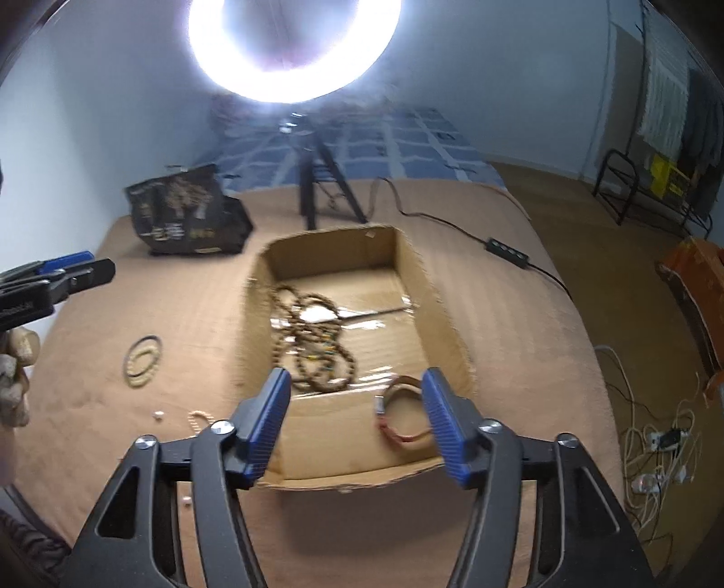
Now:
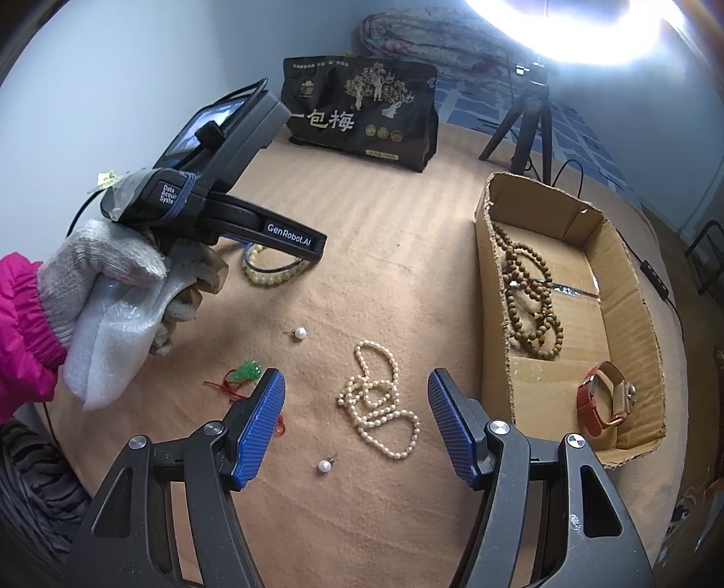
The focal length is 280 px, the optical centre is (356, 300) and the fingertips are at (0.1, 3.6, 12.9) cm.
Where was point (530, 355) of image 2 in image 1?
[318, 392]
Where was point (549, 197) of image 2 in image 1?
[328, 239]
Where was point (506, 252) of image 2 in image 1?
[287, 309]
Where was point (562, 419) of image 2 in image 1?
[362, 441]
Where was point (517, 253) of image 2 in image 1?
[306, 303]
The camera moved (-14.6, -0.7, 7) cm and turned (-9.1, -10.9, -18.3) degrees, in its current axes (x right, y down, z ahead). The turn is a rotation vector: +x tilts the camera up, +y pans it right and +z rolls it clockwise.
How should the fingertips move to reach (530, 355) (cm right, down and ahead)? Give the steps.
Same point in image 1: (318, 392)
Lens distortion: too large to triangulate
Depth by eye: about 19.0 cm
Right of the camera: about 14.0 cm
Down from the camera: about 4.4 cm
From the fingertips = (right, down, depth) - fingertips = (14.0, 4.4, 19.0) - (0.1, 3.6, 12.9) = (13.9, 0.8, 6.1) cm
Between the fingers? no
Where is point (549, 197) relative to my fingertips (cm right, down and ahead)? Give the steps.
Same point in image 1: (328, 239)
Lens distortion: too large to triangulate
Depth by eye: about 22.8 cm
Right of the camera: about 20.4 cm
Down from the camera: about -10.9 cm
From the fingertips = (right, down, depth) - fingertips = (20.4, -10.9, 22.8) - (0.1, 3.6, 12.9) = (20.3, -14.5, 9.9) cm
Between the fingers? no
